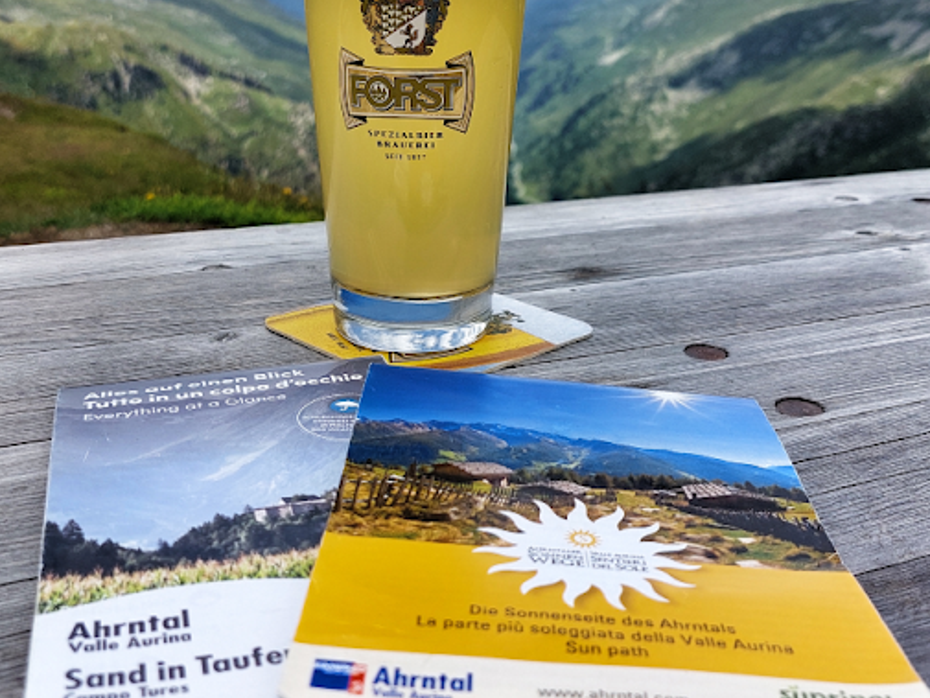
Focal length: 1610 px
Ranking the folded map brochure @ (x=593, y=593) and the paper coaster @ (x=477, y=358) by distance from the camera, which comes out farther? Reply in plain English.
The more distant is the paper coaster.

Estimate the camera's range to the beer glass @ (x=415, y=81). Report lengths in centimetres. Round it. Reply in plain English.
That's 43cm.

